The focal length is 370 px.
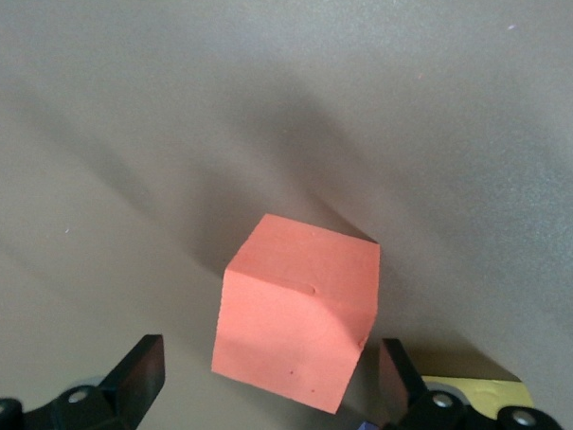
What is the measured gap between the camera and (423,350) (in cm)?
21.1

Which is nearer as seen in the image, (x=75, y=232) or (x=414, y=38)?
(x=414, y=38)

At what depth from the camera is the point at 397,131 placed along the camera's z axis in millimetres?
167

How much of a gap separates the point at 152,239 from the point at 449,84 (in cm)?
18.0

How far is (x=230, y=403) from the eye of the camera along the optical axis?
26.9cm

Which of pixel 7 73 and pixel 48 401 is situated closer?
pixel 7 73

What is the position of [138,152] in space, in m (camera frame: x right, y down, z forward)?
(-0.081, -0.034, 0.202)

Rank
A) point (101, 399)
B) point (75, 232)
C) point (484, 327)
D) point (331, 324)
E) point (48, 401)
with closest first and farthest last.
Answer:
point (101, 399)
point (331, 324)
point (484, 327)
point (75, 232)
point (48, 401)

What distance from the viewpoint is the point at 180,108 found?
187 mm

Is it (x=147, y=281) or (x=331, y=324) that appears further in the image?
(x=147, y=281)

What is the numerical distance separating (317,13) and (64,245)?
210 millimetres

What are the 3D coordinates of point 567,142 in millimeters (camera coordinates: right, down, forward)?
(120, -31, 152)

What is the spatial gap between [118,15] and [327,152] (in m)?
0.118

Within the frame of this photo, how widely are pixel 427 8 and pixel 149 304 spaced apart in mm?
230

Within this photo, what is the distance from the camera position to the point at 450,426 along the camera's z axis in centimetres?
9.2

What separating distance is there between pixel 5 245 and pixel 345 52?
25.7 centimetres

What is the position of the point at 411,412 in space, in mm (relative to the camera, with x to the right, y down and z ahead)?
(34, 54, 98)

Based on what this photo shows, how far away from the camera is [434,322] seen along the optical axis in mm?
202

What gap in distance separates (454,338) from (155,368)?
158 millimetres

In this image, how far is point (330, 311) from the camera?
14.3 centimetres

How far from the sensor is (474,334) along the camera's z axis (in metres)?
0.199

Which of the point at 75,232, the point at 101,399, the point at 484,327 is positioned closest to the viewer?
the point at 101,399

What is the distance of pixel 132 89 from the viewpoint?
189 mm
